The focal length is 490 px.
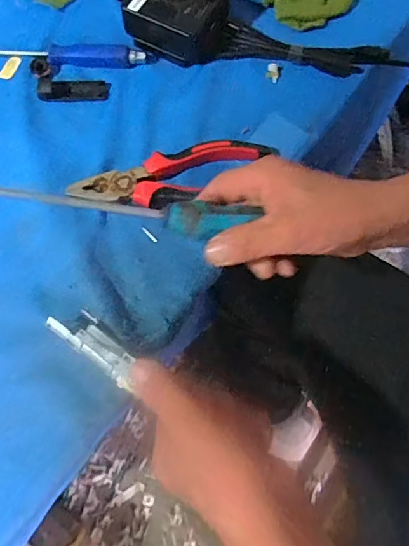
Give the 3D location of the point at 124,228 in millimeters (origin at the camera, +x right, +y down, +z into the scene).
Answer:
(-63, -39, 396)

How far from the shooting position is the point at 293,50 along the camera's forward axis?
1.389 ft

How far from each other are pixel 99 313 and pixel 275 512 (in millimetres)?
171

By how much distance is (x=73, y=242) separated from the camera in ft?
1.28

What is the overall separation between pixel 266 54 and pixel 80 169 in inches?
7.89

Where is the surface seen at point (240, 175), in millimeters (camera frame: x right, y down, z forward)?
(25, -70, 337)

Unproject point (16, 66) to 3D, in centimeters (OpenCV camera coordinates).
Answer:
(-17.8, -19.6, 44.2)

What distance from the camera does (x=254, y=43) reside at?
1.395ft

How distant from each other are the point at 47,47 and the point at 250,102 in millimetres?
200

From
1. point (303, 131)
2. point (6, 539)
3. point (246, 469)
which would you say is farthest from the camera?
point (303, 131)

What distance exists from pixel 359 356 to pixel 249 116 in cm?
26.5

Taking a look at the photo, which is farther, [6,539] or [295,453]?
[295,453]

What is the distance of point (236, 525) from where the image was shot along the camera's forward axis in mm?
298

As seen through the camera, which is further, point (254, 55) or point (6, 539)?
point (254, 55)

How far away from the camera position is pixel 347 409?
0.50 metres

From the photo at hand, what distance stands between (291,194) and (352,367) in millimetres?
256

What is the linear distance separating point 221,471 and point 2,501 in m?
0.16

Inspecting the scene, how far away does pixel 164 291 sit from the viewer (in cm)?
39.3

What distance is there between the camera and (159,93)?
43.5 centimetres

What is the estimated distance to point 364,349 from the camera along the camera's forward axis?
1.694 ft

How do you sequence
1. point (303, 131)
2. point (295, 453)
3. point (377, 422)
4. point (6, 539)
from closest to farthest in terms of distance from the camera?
1. point (6, 539)
2. point (303, 131)
3. point (377, 422)
4. point (295, 453)

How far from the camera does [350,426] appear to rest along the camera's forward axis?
0.50 meters
